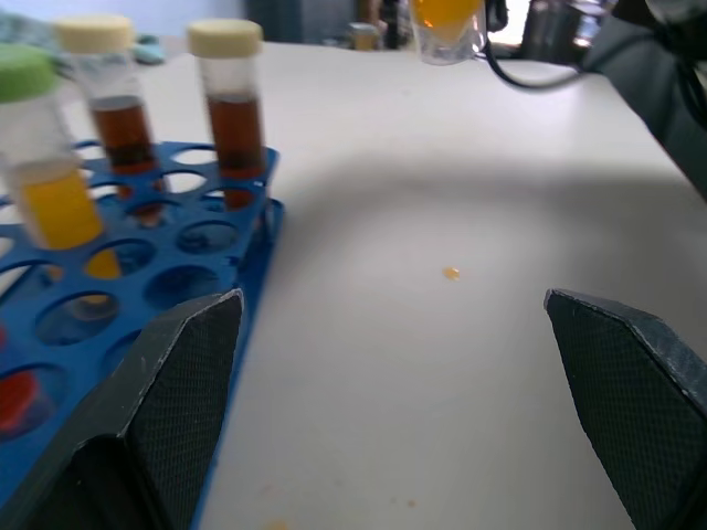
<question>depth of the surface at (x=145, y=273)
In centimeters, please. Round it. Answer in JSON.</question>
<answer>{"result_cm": 17}</answer>
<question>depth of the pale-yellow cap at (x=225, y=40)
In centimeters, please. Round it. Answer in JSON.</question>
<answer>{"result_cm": 20}</answer>
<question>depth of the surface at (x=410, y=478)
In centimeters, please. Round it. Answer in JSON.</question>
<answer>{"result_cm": 15}</answer>
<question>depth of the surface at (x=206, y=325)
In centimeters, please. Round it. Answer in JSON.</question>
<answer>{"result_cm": 8}</answer>
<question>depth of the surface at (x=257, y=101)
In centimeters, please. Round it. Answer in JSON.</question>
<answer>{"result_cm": 23}</answer>
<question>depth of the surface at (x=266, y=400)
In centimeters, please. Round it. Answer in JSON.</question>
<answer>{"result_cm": 18}</answer>
